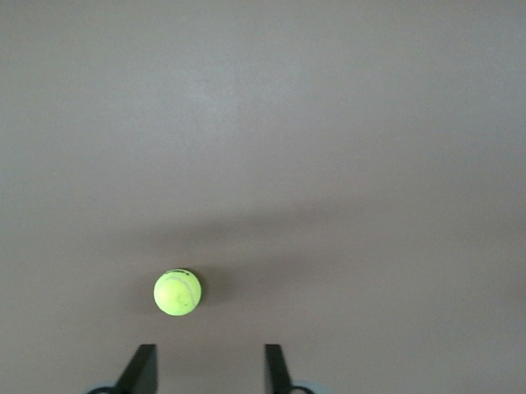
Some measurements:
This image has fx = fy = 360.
1. How far does the tennis ball at (x=178, y=289) sit to either side of the jaws (mm)? Tell me briefly.
Best guess: 61 mm to the left.
2. Along the tool's pointing axis, how far past the tip is the tennis ball at (x=178, y=289) (mm)? Tell me briefly.
Around 311 mm forward.
